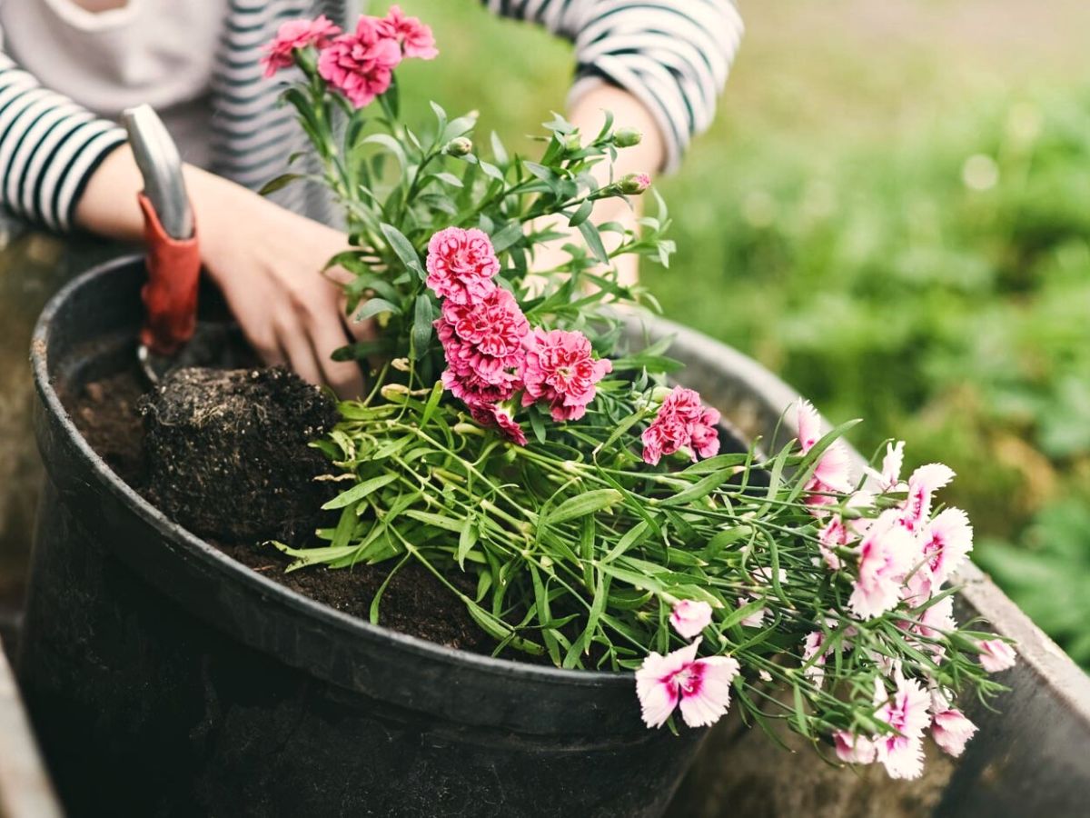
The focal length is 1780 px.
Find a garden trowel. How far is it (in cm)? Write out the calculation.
Position in the image: (163, 244)
Edge pixels: (151, 107), (157, 382)
Span in pixels = sqrt((157 - 151)**2 + (382 - 107)**2) = 275 px
Real span ~ 16.0 cm
Distance from the camera = focal length * real span / span in pixels = 1780 * 16.0 / 275 = 103.6 cm
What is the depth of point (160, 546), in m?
0.87
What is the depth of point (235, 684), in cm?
88.7
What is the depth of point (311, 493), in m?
0.94
